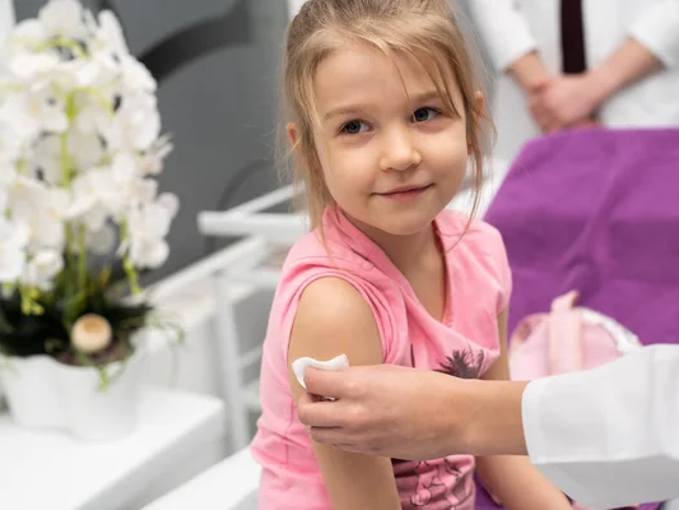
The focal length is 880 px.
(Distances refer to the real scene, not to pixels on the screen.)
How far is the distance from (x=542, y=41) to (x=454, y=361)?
53.3 inches

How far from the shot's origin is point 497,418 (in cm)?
76

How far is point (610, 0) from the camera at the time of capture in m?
1.97

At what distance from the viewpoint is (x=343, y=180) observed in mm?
843

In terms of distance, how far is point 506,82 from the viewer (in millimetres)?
2177

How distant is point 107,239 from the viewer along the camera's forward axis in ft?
4.59

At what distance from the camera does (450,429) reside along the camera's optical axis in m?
0.76

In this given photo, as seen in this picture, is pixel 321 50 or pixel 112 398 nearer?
pixel 321 50

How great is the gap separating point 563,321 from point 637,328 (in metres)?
0.15

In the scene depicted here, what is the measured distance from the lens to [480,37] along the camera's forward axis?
2168 mm

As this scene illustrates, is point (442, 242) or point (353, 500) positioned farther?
point (442, 242)

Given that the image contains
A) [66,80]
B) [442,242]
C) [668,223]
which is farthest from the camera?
[668,223]

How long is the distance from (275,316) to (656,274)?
0.82 m

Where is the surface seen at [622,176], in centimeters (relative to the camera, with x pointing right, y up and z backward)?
(51, 14, -157)

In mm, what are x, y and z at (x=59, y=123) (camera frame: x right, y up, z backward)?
(-400, 188, -1251)

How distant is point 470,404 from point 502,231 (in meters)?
0.81

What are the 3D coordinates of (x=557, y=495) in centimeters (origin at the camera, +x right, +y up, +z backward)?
(26, -28, -104)

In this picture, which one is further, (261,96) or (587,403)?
(261,96)

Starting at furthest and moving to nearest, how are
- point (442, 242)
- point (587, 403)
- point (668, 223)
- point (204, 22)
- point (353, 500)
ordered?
point (204, 22)
point (668, 223)
point (442, 242)
point (353, 500)
point (587, 403)

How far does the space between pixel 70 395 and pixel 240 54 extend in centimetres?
94

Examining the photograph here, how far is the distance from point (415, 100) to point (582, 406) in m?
0.32

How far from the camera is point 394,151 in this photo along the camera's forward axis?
81 cm

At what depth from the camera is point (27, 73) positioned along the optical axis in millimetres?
1209
